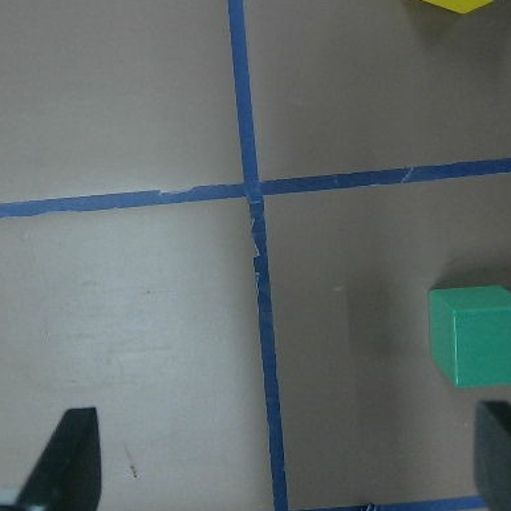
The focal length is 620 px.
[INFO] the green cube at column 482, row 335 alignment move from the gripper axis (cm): right: 13.5 and down: 4.9
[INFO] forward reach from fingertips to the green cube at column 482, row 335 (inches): 8.2
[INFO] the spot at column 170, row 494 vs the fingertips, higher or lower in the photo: lower
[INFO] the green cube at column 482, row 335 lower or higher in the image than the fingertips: higher
